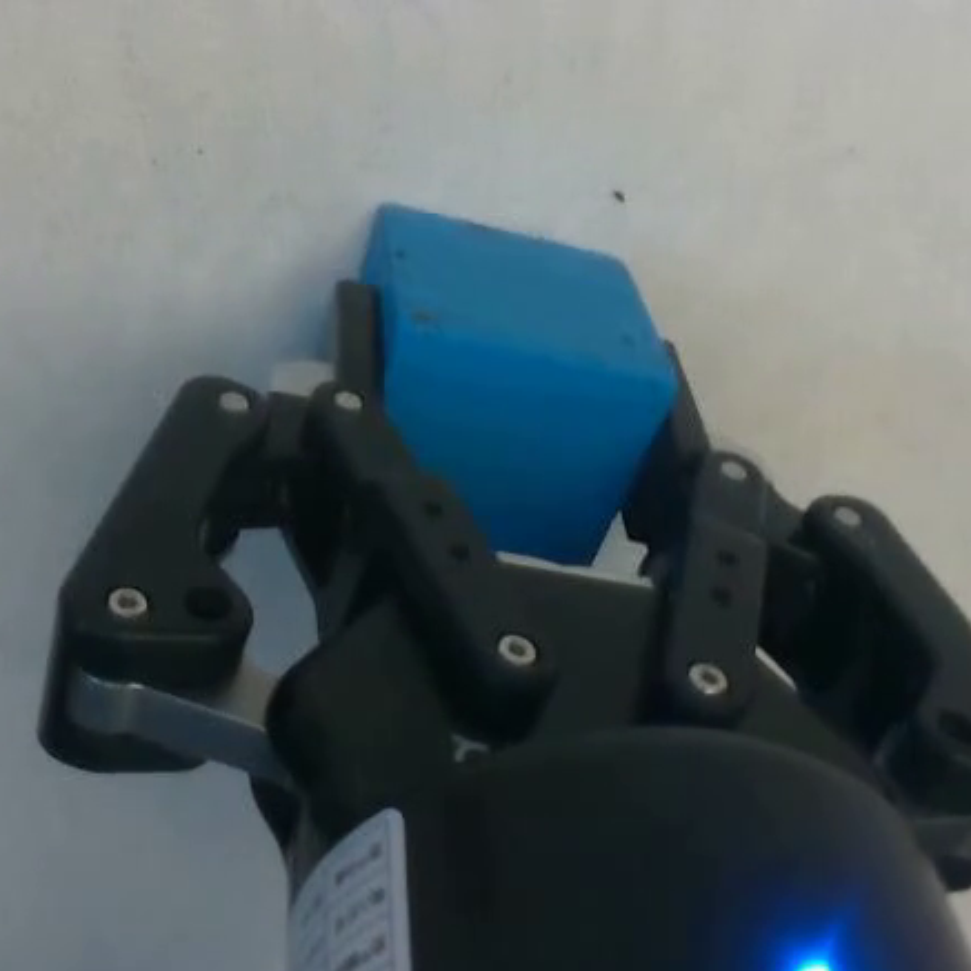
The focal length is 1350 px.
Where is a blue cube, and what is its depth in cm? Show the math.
Location: (532, 378)
Opposite edges: (385, 363), (658, 427)
Span in the image = √((658 − 385)² + (427 − 363)²) = 280 px
True span ≈ 4.5 cm
Depth = focal length × true span / span in the image = 1350 × 4.5 / 280 = 21.7 cm
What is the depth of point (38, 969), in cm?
39.2
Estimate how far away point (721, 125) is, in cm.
25.1
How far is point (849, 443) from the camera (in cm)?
29.4
